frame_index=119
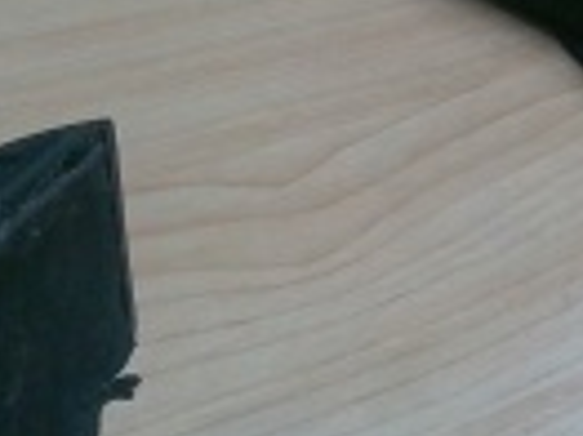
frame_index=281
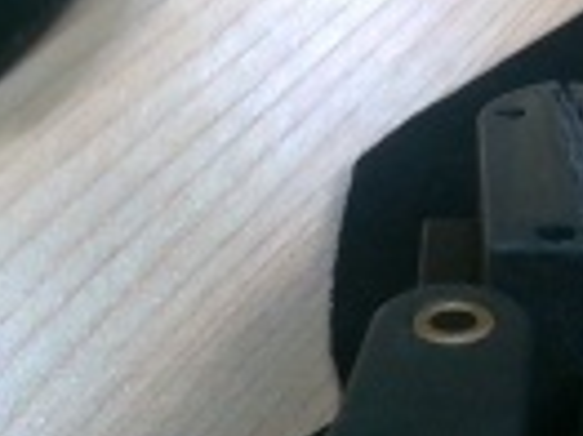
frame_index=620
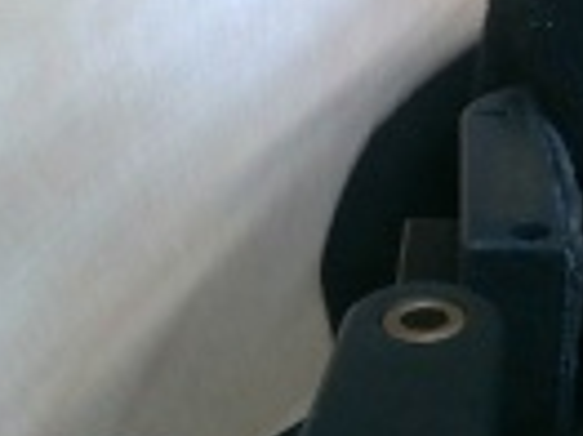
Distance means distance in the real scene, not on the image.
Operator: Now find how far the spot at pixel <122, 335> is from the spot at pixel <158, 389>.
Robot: 0.4 inches
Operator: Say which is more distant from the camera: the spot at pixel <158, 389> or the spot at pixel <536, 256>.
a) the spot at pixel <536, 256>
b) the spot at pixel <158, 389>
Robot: b) the spot at pixel <158, 389>
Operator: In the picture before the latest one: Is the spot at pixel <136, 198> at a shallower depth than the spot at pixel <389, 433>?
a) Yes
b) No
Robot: b) No
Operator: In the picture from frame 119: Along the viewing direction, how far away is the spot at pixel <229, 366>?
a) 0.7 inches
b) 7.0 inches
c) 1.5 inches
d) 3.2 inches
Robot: b) 7.0 inches
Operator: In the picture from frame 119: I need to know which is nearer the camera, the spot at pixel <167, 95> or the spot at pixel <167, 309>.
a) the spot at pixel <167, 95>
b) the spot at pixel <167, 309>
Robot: b) the spot at pixel <167, 309>
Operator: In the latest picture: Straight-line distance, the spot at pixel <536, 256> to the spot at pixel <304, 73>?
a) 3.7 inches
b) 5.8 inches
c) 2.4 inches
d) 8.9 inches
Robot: a) 3.7 inches
